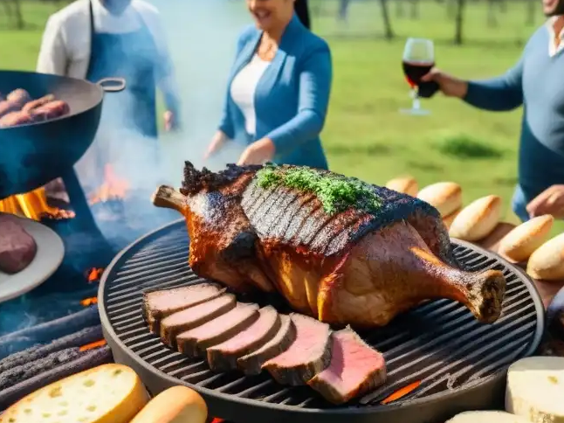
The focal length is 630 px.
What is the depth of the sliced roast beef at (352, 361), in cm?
207.8
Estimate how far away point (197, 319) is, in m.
2.422
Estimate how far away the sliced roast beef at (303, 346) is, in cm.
213.1
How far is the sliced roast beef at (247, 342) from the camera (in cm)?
222.7
